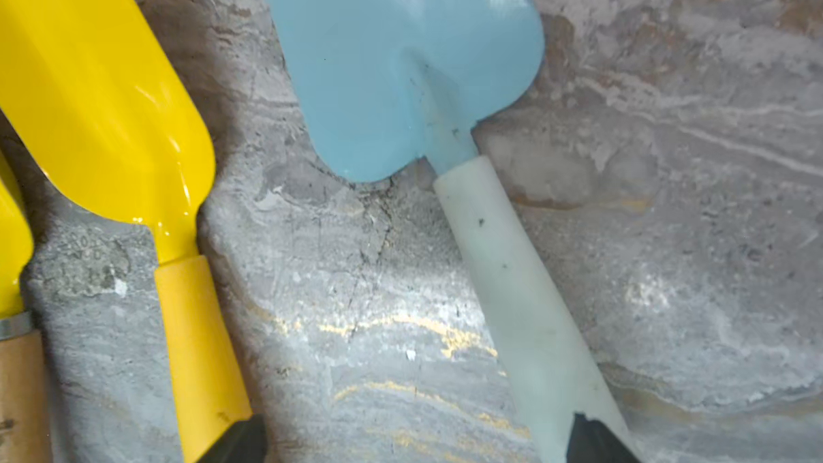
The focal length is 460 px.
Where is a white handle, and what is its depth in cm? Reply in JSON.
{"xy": [544, 355], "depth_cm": 11.9}
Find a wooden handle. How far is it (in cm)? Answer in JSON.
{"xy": [8, 375], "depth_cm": 18.3}
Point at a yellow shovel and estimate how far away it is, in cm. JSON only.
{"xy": [49, 28], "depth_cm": 15.5}
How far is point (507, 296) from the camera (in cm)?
12.4
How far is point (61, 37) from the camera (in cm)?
15.6
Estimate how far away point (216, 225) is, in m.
0.169
